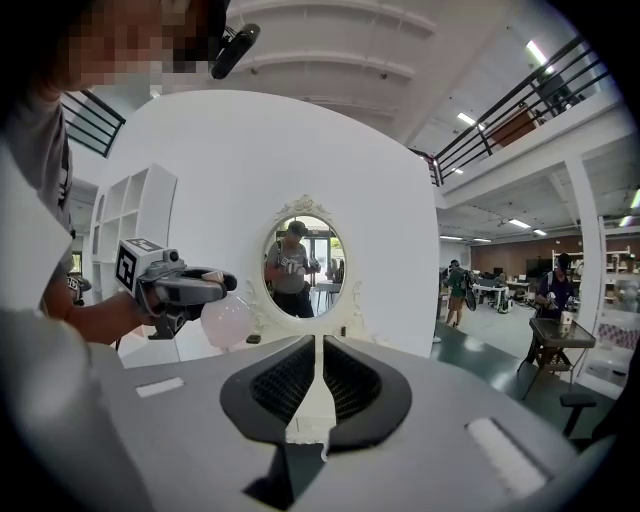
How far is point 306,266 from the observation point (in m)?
0.839

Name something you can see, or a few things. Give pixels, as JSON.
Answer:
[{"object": "bottle", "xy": [227, 320]}]

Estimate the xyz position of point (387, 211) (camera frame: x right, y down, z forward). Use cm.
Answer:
(41.1, -28.3, 84.8)

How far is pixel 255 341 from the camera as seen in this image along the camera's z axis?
2.441 feet

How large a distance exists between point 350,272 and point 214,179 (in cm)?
102.2

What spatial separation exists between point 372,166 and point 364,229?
1.387ft

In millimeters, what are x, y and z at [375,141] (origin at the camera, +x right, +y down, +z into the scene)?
(381, -796, 846)

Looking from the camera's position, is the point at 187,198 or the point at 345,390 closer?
the point at 345,390

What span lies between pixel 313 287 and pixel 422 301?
72.5cm

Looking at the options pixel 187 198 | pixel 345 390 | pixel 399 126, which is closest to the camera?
pixel 345 390

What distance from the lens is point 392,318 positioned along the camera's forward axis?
855 millimetres

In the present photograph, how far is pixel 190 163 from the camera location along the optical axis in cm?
77.0

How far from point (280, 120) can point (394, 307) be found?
56.94 inches

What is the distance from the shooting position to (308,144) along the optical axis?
819mm

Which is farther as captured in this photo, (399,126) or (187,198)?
(399,126)

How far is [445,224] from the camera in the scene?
144.43 inches

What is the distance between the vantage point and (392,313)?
33.65 inches

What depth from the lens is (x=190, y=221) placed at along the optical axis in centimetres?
77.9
